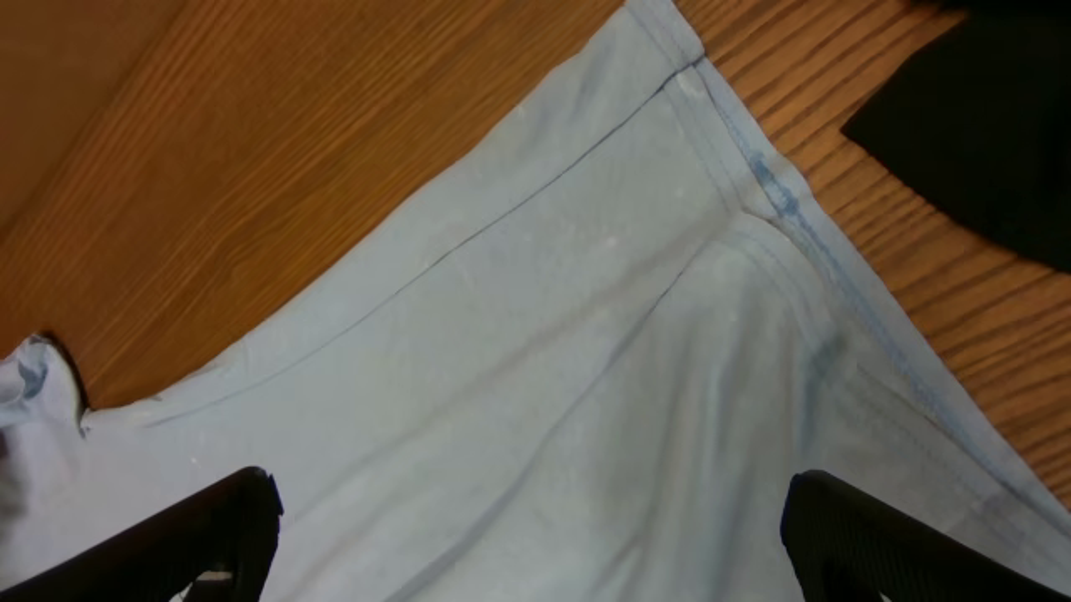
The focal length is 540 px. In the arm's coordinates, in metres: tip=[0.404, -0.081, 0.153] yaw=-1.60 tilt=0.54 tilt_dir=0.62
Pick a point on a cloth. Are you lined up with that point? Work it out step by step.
Cloth: pixel (608, 340)
Where the gripper would land: (652, 375)
Gap right in the picture ~ -0.021 m
Gap up in the picture ~ 0.015 m
Picture right, in the arm's axes = (cos(yaw), sin(yaw)) = (cos(-1.60), sin(-1.60)) = (-0.029, -1.000)
Picture up, in the arm's axes = (-sin(yaw), cos(yaw)) = (1.000, -0.029)
Move = gap right * picture right + gap up * picture up = -0.021 * (-0.029, -1.000) + 0.015 * (1.000, -0.029) = (0.016, 0.021) m
New position = tip + move = (0.404, -0.081) + (0.016, 0.021) = (0.420, -0.060) m
Distance to move = sqrt(0.016**2 + 0.021**2) = 0.026 m
Lined up (within 0.02 m)? 0.026 >= 0.02, so no
